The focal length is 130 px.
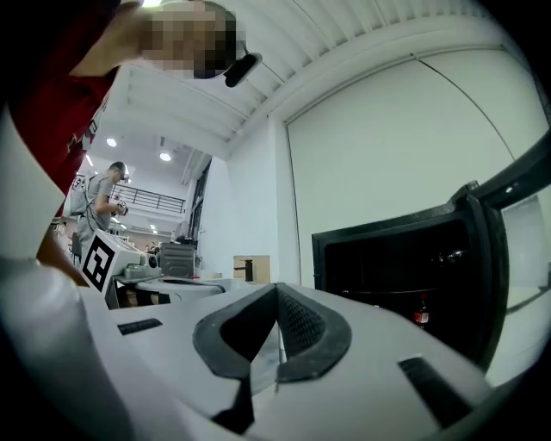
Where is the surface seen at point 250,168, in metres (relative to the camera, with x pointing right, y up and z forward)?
(-0.327, 0.612, 1.494)

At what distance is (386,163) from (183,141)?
2511mm

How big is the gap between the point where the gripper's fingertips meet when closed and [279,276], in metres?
0.856

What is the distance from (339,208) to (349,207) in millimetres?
70

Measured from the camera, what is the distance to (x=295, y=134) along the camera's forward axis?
4.486ft

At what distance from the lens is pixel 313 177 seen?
110.5cm

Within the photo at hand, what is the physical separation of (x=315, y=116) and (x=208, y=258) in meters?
2.488

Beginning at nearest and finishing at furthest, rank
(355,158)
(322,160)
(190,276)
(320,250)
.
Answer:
(320,250)
(355,158)
(322,160)
(190,276)

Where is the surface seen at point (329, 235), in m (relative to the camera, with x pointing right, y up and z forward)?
(0.136, -0.043, 0.325)

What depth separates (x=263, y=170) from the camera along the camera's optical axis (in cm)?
126.9

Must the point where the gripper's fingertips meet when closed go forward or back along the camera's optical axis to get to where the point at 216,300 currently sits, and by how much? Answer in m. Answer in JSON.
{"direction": "back", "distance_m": 0.038}

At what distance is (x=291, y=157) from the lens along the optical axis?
1.347 metres

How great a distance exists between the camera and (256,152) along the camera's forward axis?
147.7 centimetres

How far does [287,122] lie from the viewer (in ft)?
4.854

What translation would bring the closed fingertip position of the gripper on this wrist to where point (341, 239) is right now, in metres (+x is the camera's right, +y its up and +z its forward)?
(0.164, 0.002, 0.192)

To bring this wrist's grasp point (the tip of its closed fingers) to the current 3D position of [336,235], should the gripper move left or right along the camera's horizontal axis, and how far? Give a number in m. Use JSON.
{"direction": "right", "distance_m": 0.155}

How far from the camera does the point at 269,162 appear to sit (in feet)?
4.025

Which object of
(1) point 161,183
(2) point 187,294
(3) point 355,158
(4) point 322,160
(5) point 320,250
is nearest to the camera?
(2) point 187,294

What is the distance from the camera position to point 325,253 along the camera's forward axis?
32.4 cm

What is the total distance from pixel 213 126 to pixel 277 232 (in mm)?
2085

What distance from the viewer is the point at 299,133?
133.3cm

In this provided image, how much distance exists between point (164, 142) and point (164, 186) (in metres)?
2.487

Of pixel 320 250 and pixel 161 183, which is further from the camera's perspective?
pixel 161 183

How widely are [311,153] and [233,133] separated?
62.71 inches

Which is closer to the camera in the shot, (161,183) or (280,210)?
(280,210)

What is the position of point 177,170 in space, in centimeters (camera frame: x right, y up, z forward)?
(-470.3, 232.2, 508.6)

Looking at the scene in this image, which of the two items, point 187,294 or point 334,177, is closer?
point 187,294
